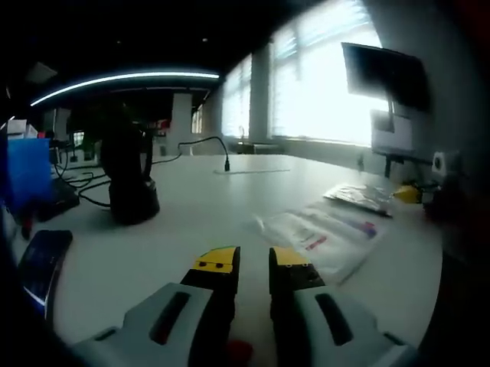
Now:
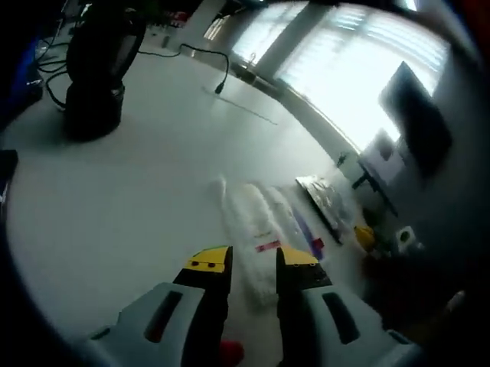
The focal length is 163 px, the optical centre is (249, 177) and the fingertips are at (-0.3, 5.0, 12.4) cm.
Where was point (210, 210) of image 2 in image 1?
[252, 239]
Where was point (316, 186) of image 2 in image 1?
[343, 190]
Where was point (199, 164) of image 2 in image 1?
[234, 216]
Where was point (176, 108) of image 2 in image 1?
[199, 190]
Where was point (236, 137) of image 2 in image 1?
[258, 191]
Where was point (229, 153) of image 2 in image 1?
[256, 202]
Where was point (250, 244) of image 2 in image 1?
[298, 247]
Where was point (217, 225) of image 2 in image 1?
[264, 244]
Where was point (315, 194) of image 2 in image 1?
[346, 196]
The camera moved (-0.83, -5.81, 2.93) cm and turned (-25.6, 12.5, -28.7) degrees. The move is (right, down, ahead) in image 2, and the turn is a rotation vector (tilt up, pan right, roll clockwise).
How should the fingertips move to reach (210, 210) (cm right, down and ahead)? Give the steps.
In image 1: (252, 239)
Lens distortion: small
Corrected for the turn = (252, 239) rotated by (25.6, -12.5, 28.7) degrees = (206, 152)
Parallax in y = 152 − 210 = -58 px
Pixels from centre = 152 − 177 = -25 px
Depth = (focal length × move down − pixels from centre × move ahead) / parallax = (163 × (-5.81) − (-25) × 2.93) / (-58) = (-947.03 − (-73.25)) / (-58) = -873.78 / (-58) = 15.1 cm
Right of the camera ≈ -3.8 cm
Down from the camera ≈ 3.2 cm
Offset = (right, down, depth) − fingertips = (-3.8, 3.2, 15.1) − (-0.3, 5.0, 12.4) = (-3.5, -1.8, 2.7) cm
Between the fingers? no
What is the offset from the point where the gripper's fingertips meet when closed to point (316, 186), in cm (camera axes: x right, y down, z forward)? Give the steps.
In image 1: (343, 190)
Lens distortion: too large to triangulate
Depth ≈ 33.5 cm
Right of the camera ≈ 14.7 cm
Down from the camera ≈ 1.9 cm
Offset = (right, down, depth) − fingertips = (14.7, 1.9, 33.5) − (-0.3, 5.0, 12.4) = (15.0, -3.1, 21.1) cm
Between the fingers? no
